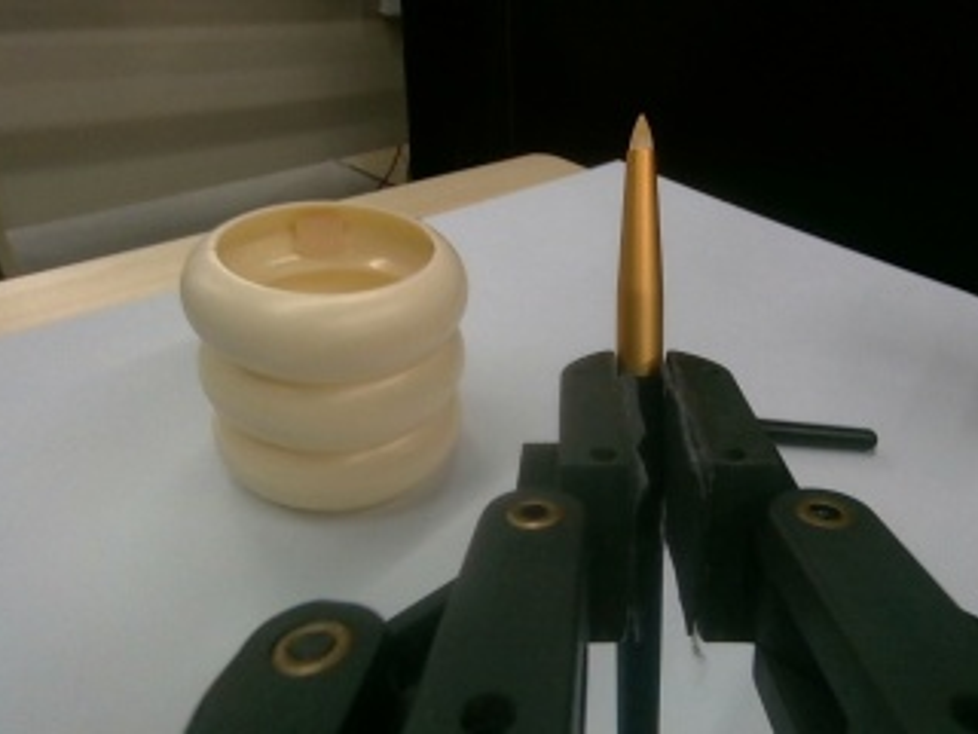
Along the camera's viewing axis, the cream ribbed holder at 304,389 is 23.0 cm out.
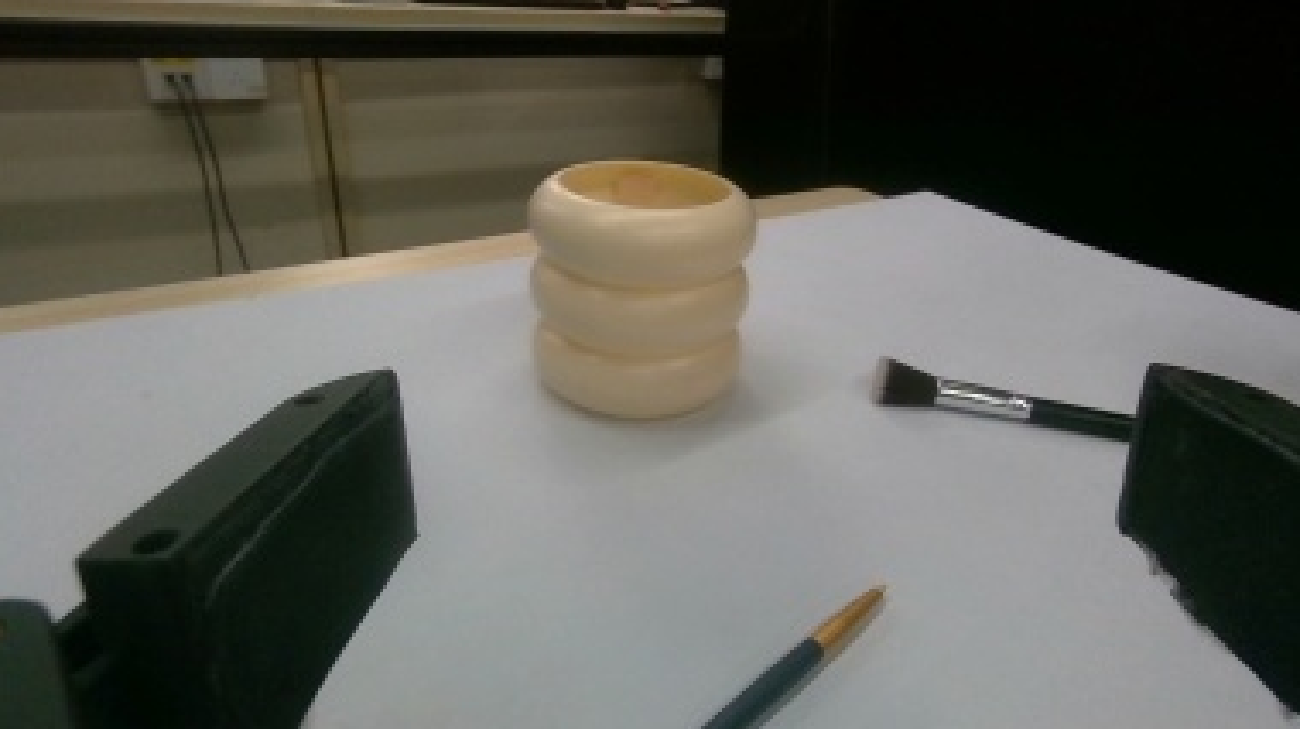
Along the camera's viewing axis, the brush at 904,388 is 36.6 cm out.
